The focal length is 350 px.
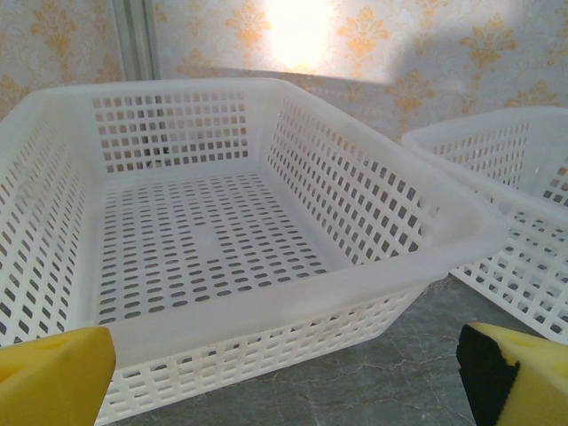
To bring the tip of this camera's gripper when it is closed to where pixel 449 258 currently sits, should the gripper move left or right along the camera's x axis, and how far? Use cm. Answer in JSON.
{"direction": "right", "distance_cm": 7.0}

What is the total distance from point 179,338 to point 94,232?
9.54 inches

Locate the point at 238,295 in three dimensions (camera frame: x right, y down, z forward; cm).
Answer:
(-1.5, 2.9, 12.5)

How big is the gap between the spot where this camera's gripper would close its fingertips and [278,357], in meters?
0.104

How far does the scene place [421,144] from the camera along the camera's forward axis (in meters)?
0.275

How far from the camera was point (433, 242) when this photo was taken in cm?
20.6

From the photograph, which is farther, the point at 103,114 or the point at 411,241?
the point at 103,114

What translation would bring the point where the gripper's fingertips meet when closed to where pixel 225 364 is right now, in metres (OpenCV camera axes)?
(-0.027, 0.038, 0.076)

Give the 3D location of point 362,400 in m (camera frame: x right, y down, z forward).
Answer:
(0.048, 0.107, 0.199)

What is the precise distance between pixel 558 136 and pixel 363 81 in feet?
0.731

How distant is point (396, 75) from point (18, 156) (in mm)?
401

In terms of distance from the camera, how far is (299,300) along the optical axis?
12.5cm

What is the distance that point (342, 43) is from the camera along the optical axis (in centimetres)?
42.7

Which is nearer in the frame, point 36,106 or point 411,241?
point 411,241

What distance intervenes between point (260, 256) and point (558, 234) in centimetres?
20.0

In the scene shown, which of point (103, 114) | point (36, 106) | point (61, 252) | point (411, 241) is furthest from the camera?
point (103, 114)

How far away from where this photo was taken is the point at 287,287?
0.129m

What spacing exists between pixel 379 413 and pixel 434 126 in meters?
0.223

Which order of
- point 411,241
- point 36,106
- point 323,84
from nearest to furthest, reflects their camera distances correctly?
point 411,241 < point 36,106 < point 323,84

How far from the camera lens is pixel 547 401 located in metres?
0.063

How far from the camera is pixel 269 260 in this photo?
28.9 centimetres

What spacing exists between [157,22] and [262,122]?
0.670 feet

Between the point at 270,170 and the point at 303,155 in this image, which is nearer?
the point at 303,155

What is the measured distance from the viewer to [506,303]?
0.828 ft

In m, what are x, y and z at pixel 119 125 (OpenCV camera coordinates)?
(-0.174, -0.096, 0.376)

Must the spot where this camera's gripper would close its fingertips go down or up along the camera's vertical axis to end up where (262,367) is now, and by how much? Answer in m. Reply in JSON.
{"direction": "down", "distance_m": 0.051}

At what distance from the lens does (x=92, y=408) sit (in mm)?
86
